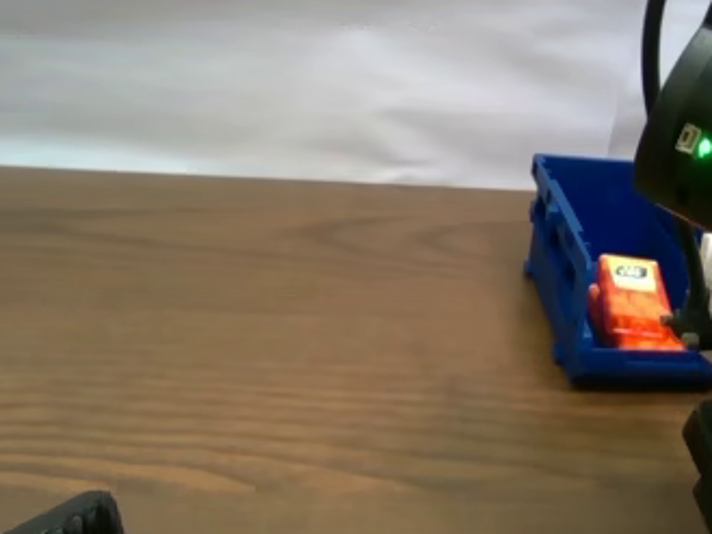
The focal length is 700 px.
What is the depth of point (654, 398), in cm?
39.7
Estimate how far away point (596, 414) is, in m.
0.38
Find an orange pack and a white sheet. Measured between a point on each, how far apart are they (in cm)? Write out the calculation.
Orange pack: pixel (628, 303), depth ~ 39.6 cm
White sheet: pixel (364, 35), depth ~ 55.4 cm
Gap in the image plane ~ 26.7 cm
Depth gap = 55.4 - 39.6 = 15.8 cm
Straight-line distance = sqrt(gap in the image plane**2 + depth gap**2) = sqrt(26.7**2 + 15.8**2) = 31.0 cm
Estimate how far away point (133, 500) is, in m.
0.30
